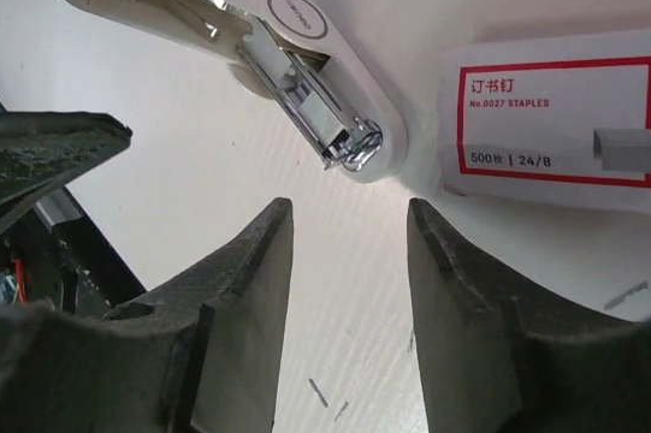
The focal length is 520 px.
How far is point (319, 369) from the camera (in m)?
0.202
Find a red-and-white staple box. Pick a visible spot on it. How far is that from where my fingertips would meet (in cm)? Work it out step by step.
Where the fingertips would meet: pixel (349, 208), depth ≈ 14.9 cm
Red-and-white staple box: pixel (616, 117), depth ≈ 10.4 cm
Forward = object depth - fingertip depth = 10.4 - 14.9 = -4.5 cm
Right of the fingertips ≈ 5.4 cm
Down from the fingertips ≈ -2.3 cm
Total distance = sqrt(forward^2 + right^2 + down^2) = sqrt((-4.5)^2 + 5.4^2 + (-2.3)^2) = 7.4 cm
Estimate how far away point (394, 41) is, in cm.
15.4
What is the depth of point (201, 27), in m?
0.158
